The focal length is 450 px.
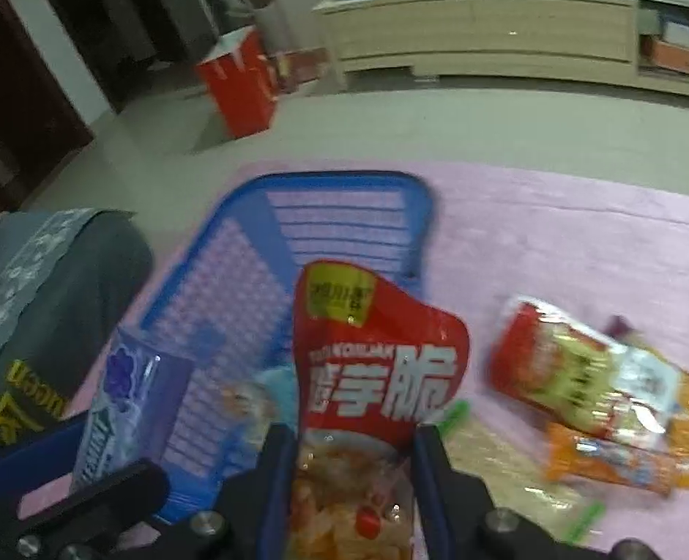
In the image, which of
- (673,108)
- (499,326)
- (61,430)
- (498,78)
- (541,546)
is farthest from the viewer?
(498,78)

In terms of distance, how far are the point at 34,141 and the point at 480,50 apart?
9.653 ft

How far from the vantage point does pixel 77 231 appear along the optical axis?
2.364 feet

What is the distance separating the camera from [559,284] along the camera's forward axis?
35.0 cm

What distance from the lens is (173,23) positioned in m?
2.85

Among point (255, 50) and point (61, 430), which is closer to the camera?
point (61, 430)

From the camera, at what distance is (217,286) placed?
13.54 inches

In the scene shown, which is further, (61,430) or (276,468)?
(61,430)

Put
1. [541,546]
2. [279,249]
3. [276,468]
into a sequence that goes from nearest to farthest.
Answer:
[541,546]
[276,468]
[279,249]

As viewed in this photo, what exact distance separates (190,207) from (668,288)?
56.00 inches

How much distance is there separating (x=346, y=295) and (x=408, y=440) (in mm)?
40

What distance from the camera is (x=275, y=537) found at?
0.253ft

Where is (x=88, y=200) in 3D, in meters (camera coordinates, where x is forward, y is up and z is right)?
(1.855, 0.399, -1.207)

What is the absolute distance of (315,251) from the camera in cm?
37.9

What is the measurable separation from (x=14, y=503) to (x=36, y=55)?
2.94 meters

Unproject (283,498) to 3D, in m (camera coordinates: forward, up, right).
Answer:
(0.089, -0.047, -0.013)

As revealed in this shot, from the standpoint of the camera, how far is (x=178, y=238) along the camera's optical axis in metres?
1.35

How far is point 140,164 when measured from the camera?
73.84 inches

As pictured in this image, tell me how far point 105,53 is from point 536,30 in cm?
344.4

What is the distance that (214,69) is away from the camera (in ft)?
4.67

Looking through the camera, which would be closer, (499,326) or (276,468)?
(276,468)

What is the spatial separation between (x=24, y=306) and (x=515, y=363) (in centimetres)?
73.8

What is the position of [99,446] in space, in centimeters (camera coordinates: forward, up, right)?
(10.6, -4.5, -6.9)
